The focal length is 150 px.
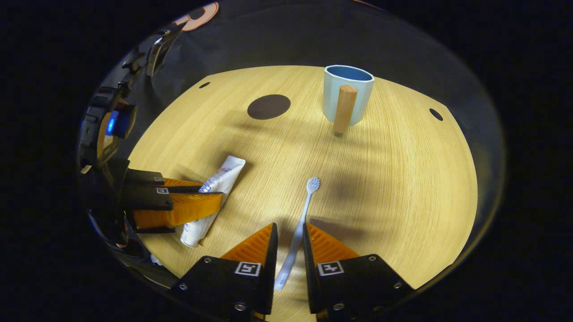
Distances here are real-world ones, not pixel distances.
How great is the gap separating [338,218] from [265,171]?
5.65 inches

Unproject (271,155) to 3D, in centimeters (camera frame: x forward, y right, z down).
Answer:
(24.8, -2.7, -1.8)

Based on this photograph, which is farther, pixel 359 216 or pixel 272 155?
pixel 272 155

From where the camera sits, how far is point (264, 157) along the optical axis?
24.8cm

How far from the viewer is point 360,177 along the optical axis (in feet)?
0.682

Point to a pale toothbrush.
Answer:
[309,196]

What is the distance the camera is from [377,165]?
212 mm

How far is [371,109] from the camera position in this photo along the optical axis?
0.272 m

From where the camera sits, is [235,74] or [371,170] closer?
[371,170]

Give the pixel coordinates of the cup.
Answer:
(331,98)

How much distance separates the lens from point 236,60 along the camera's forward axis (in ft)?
1.459

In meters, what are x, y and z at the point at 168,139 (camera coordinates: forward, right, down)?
(0.336, -0.378, -0.092)

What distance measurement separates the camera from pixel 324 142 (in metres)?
0.245

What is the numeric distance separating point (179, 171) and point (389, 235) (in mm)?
444

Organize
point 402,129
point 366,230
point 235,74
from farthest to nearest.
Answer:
1. point 235,74
2. point 402,129
3. point 366,230

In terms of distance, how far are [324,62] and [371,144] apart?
15.17 inches

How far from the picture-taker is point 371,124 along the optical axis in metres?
0.252

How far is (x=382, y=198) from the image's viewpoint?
0.609 ft

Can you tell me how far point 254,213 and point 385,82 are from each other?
569mm
